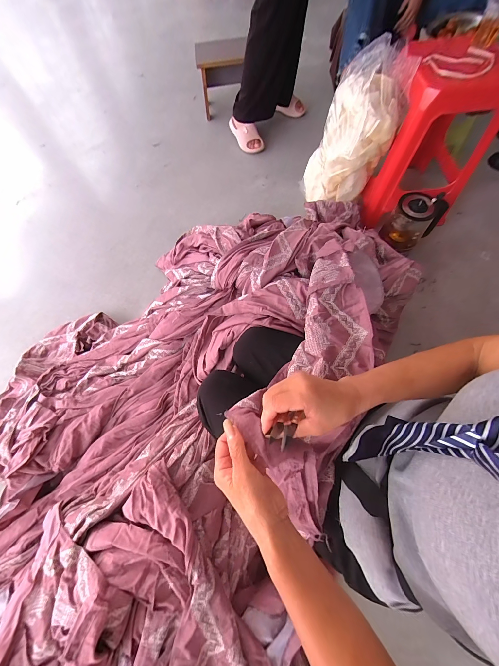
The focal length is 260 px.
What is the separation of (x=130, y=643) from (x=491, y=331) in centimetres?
121.5

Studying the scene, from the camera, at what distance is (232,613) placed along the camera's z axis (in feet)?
1.487

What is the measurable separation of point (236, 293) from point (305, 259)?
0.200 metres

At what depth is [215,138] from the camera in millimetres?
1242

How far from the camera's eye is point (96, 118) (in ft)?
4.386

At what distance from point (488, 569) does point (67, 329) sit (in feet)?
3.559

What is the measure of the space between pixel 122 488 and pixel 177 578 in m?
0.201

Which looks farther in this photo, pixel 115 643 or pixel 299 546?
pixel 115 643

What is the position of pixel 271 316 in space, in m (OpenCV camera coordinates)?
(0.048, -0.036, 0.566)

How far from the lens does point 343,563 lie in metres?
0.382

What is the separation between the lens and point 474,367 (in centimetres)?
33.3

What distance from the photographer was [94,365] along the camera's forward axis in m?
0.739

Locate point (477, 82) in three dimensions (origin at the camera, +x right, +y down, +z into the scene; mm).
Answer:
(585, -642, 672)

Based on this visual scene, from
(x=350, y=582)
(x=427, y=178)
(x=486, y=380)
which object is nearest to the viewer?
(x=486, y=380)

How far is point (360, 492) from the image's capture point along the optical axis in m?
0.365

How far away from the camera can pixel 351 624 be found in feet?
0.812

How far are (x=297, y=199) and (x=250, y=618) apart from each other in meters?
1.284

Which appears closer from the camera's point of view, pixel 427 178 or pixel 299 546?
pixel 299 546

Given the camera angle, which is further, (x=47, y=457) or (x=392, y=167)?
(x=392, y=167)

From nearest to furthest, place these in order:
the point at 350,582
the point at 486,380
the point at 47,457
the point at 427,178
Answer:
the point at 486,380, the point at 350,582, the point at 47,457, the point at 427,178

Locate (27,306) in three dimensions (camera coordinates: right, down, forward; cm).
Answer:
(-81.2, -9.5, 95.9)

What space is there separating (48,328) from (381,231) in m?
1.247

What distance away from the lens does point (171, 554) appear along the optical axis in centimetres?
45.4
